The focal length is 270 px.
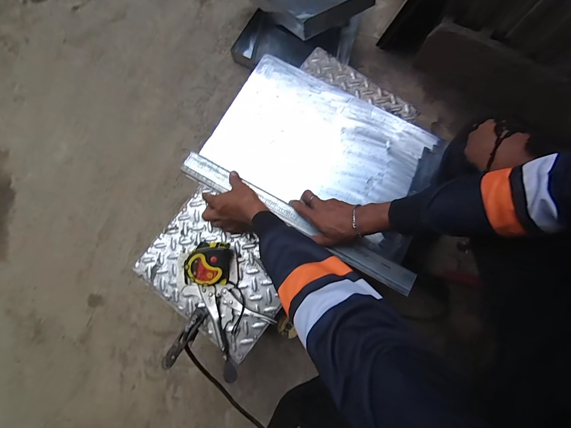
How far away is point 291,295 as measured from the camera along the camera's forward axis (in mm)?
313

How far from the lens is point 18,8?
3.553 feet

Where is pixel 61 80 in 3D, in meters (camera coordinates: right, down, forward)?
(-0.815, -0.488, 0.982)

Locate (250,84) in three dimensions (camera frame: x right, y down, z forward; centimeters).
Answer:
(-8.2, -30.3, 63.1)

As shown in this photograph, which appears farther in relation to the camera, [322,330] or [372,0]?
[372,0]

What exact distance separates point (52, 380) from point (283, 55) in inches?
47.66

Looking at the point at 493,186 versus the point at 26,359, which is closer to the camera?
the point at 493,186

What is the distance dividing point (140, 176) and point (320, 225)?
73.9 cm

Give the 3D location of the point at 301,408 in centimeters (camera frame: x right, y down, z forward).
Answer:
(2.1, 26.6, 36.8)

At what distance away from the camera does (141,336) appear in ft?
2.701

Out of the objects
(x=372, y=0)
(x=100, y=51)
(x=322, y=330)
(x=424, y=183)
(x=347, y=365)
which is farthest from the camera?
(x=100, y=51)

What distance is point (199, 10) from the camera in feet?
3.545

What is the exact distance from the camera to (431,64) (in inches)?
37.13

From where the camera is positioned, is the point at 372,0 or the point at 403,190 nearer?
the point at 403,190

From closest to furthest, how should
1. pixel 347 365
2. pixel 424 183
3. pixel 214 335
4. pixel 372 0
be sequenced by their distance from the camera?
1. pixel 347 365
2. pixel 214 335
3. pixel 424 183
4. pixel 372 0

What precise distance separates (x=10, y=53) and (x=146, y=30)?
0.566 metres

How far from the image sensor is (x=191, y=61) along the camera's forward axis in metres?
1.035

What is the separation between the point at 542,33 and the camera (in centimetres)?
71.4

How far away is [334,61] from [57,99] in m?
1.003

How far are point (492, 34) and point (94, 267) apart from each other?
4.590 ft

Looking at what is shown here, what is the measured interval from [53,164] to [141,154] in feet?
1.033

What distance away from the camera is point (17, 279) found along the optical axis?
84.6 cm

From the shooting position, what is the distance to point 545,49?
737 mm
